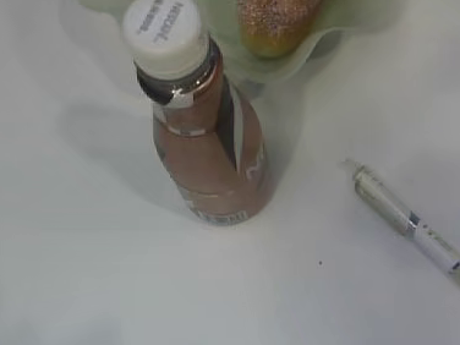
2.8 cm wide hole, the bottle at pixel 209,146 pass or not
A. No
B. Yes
A

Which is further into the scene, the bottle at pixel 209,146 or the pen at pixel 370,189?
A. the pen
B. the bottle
A

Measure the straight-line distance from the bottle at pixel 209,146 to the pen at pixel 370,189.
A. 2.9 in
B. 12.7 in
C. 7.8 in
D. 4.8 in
D

